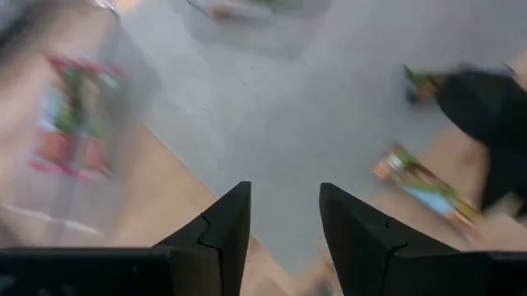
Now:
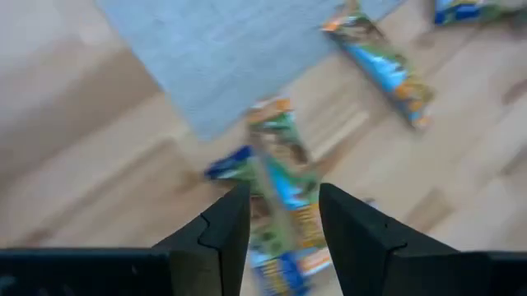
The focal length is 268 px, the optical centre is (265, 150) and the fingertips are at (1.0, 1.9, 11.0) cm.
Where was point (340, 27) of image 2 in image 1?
[391, 173]
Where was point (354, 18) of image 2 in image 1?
[402, 164]
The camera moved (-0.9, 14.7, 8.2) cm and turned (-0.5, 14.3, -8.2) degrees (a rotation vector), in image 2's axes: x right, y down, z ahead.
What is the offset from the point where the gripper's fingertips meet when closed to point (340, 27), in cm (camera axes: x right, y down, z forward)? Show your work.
Match in image 1: (391, 173)
Lens distortion: small
Without the rotation = (391, 173) rotated by (0.5, -14.3, 8.2) degrees = (313, 181)
Disparity in y = 181 - 27 = 154 px
Pixels from centre = 181 - 150 = 31 px
Depth = (focal length * move down - pixels from centre * move ahead) / disparity = (268 * 14.7 - 31 * 8.2) / 154 = (3939.6 - 254.2) / 154 = 3685.4 / 154 = 23.9 cm
Right of the camera = (x - centre x) * depth / focal length = (340 - 265) * 23.9 / 268 = 6.7 cm
Down from the camera = (y - centre y) * depth / focal length = (27 - 150) * 23.9 / 268 = -11.0 cm
From the fingertips = (right, down, depth) - fingertips = (6.7, -11.0, 23.9) - (1.0, 1.9, 11.0) = (5.7, -12.9, 12.9) cm
Between the fingers? no
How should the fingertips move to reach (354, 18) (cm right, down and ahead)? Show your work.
Match in image 1: (402, 164)
Lens distortion: small
Without the rotation = (402, 164) rotated by (0.5, -14.3, 8.2) degrees = (323, 174)
Disparity in y = 174 - 18 = 156 px
Pixels from centre = 174 - 150 = 24 px
Depth = (focal length * move down - pixels from centre * move ahead) / disparity = (268 * 14.7 - 24 * 8.2) / 156 = (3939.6 - 196.8) / 156 = 3742.8 / 156 = 24.0 cm
Right of the camera ~ 8.1 cm
Down from the camera ~ -12.0 cm
From the fingertips = (right, down, depth) - fingertips = (8.1, -12.0, 24.0) - (1.0, 1.9, 11.0) = (7.1, -13.9, 13.0) cm
Between the fingers? no
